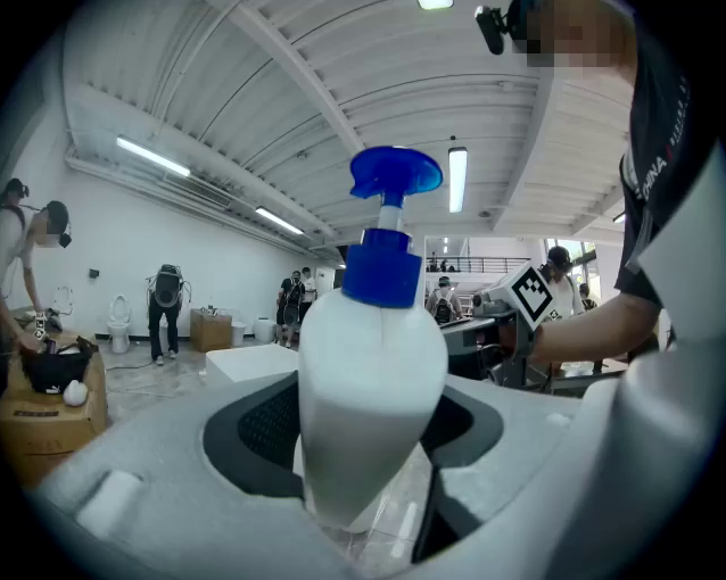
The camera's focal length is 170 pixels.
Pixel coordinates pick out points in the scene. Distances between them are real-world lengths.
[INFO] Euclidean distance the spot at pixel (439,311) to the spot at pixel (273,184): 3.45 meters
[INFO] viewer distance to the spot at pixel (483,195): 2.33 meters
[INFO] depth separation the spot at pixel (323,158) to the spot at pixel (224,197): 0.43 meters
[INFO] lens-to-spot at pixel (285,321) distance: 3.40 meters
